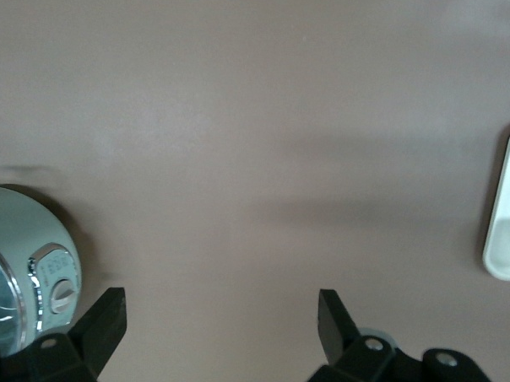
> What's the approach-axis offset to the pale green round appliance from the fingertips? In centimeters, please. Just the number.
19.6
> Could you tell me how far to the left or right the pale green round appliance is from the fingers? In centimeters, please. Just the number. Count right as positive.
-23.4
